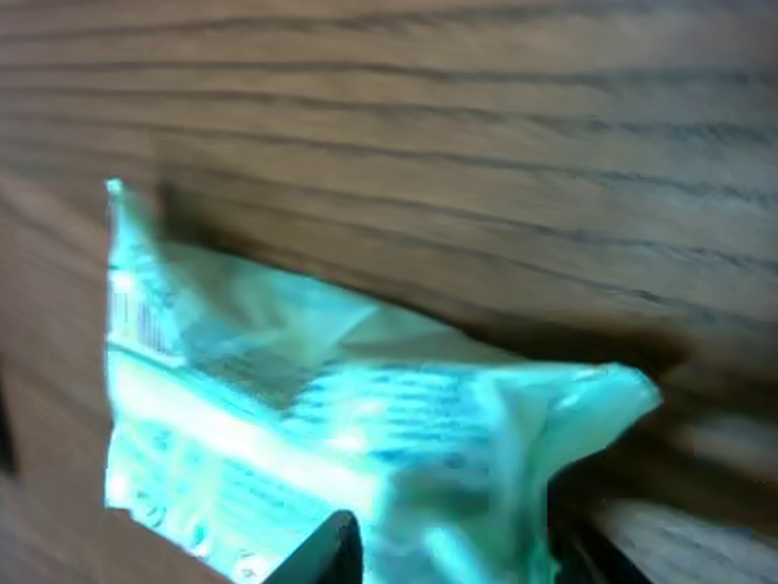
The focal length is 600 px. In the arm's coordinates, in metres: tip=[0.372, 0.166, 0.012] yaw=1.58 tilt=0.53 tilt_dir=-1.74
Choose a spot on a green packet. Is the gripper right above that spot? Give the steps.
Green packet: pixel (306, 401)
Spot straight below the gripper: (471, 523)
Offset right in the picture ≈ -0.034 m
Offset up in the picture ≈ 0.014 m
Picture right, in the arm's axes = (cos(yaw), sin(yaw)) = (cos(1.58), sin(1.58)) = (-0.009, 1.000)
Picture up, in the arm's axes = (-sin(yaw), cos(yaw)) = (-1.000, -0.009)
Move = offset right × picture right + offset up × picture up = -0.034 × (-0.009, 1.000) + 0.014 × (-1.000, -0.009) = (-0.014, -0.034) m
Goal = tip + move = (0.372, 0.166) + (-0.014, -0.034) = (0.358, 0.132) m
Distance to move = √((-0.014)² + (-0.034)²) = 0.037 m
Lined up (within 0.02 m)? 0.037 ≥ 0.02, so no
